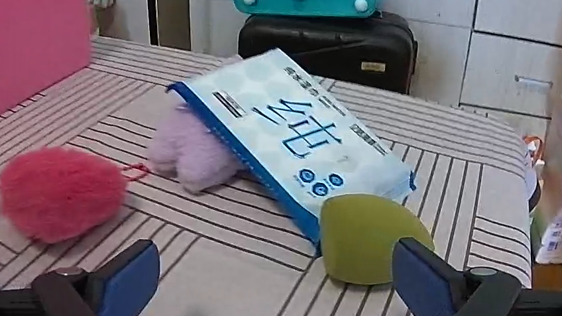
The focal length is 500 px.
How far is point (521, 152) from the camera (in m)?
0.325
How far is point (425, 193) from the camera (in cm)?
27.3
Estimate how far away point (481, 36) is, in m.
1.060
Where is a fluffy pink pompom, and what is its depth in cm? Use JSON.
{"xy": [59, 195], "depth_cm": 21.7}
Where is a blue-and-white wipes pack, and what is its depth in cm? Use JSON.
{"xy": [295, 142], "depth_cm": 25.8}
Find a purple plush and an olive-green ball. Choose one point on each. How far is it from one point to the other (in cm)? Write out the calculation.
Purple plush: pixel (189, 152), depth: about 26.3 cm
Olive-green ball: pixel (364, 238), depth: about 19.6 cm
Difference across the image: about 8.9 cm
Depth difference = 26.3 - 19.6 = 6.7 cm
Distance = sqrt(difference across the image^2 + depth difference^2) = sqrt(8.9^2 + 6.7^2) = 11.1 cm
